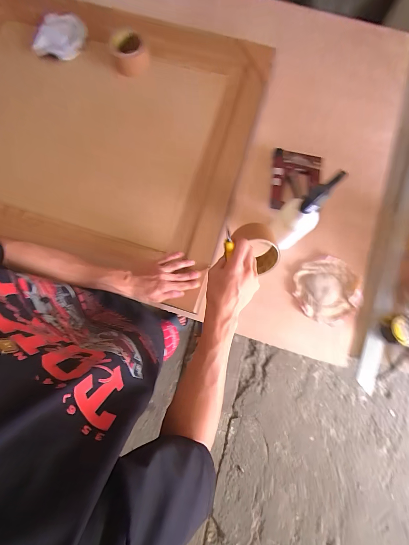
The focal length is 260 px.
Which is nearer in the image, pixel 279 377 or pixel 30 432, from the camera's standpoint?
pixel 30 432

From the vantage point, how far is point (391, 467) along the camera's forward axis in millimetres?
1291

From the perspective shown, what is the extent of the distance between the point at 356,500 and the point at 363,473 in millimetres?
135

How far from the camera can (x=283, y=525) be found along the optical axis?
122.2cm

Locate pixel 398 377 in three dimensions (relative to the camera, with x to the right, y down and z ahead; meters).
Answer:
(1.048, 0.569, 1.376)

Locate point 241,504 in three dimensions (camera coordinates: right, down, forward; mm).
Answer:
(186, 1156, 1270)

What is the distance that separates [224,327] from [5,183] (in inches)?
25.45

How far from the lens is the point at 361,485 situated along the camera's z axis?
127.6 centimetres

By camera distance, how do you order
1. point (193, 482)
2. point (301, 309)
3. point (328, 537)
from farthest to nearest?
point (328, 537) → point (301, 309) → point (193, 482)

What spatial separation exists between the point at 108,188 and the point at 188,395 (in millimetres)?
530

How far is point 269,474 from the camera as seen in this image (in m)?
1.257

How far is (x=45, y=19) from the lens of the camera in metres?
0.699

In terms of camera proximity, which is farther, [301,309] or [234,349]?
[234,349]

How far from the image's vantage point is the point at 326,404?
134.5 centimetres

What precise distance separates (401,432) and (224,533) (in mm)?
1028

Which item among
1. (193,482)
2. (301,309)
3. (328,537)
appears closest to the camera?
(193,482)

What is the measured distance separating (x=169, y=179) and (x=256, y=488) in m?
1.443

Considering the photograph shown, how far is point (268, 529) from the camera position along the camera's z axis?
1228 millimetres

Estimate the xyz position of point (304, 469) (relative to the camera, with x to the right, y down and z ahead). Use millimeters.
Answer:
(500, 987, 1279)

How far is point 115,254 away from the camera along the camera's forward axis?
24.93 inches

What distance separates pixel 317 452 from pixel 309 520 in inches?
11.85

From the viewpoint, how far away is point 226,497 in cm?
127.1

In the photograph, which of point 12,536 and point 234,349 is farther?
point 234,349
